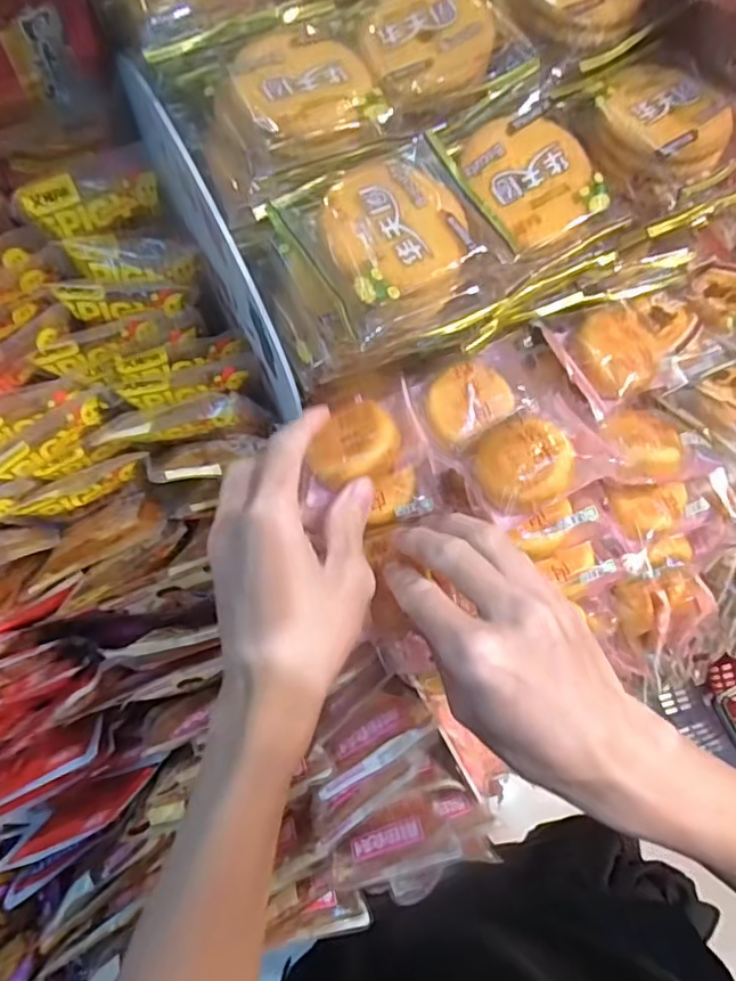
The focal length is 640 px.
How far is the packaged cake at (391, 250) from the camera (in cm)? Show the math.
Endpoints: (295, 298), (482, 218)
True span ~ 9.4 cm
Span in the image = sqrt((482 - 295)**2 + (298 - 218)**2) = 203 px
Distance from the camera = focal length * true span / span in the image = 640 * 9.4 / 203 = 29.6 cm
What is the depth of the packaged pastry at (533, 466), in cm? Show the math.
Endpoints: (469, 495), (586, 429)
True span ~ 7.3 cm
Span in the image = sqrt((586 - 469)**2 + (495 - 429)**2) = 134 px
Distance from the camera = focal length * true span / span in the image = 640 * 7.3 / 134 = 34.9 cm
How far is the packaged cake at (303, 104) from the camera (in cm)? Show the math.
Endpoints: (214, 106), (391, 107)
True span ~ 8.4 cm
Span in the image = sqrt((391 - 214)**2 + (107 - 106)**2) = 177 px
Distance from the camera = focal length * true span / span in the image = 640 * 8.4 / 177 = 30.4 cm
